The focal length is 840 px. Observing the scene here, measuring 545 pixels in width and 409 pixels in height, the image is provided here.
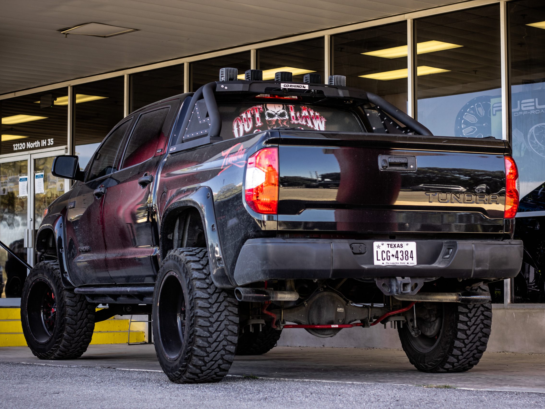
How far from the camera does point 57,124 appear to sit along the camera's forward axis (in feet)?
51.3

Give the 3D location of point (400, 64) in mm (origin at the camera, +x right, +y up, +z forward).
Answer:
(1675, 1837, 11056)

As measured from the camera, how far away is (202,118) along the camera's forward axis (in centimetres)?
624

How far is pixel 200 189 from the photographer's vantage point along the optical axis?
561 centimetres

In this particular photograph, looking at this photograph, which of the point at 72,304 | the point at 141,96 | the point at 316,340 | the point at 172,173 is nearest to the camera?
the point at 172,173

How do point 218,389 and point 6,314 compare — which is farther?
point 6,314

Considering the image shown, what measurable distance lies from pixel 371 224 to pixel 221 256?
97cm

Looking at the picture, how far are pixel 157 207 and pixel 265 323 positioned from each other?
1190 mm

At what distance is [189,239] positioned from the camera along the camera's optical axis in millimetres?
6028

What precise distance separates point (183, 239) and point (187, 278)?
619 mm

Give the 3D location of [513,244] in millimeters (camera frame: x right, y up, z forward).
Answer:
(1574, -259, 5483)

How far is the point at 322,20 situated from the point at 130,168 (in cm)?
525

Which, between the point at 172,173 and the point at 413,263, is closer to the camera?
the point at 413,263

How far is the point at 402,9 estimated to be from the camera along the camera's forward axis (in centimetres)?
1082

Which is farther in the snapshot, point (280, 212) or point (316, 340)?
point (316, 340)

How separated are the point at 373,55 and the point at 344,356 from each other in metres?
4.40

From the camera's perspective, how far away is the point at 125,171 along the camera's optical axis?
23.2 feet

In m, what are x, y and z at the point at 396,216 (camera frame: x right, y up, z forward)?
(0.78, -0.08, 5.29)

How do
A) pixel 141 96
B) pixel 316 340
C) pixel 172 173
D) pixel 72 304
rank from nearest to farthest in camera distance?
pixel 172 173 < pixel 72 304 < pixel 316 340 < pixel 141 96

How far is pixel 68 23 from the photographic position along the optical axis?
11.4 meters

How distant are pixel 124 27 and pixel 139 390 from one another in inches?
292

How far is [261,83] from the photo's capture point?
21.2ft

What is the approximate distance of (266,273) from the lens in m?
4.92
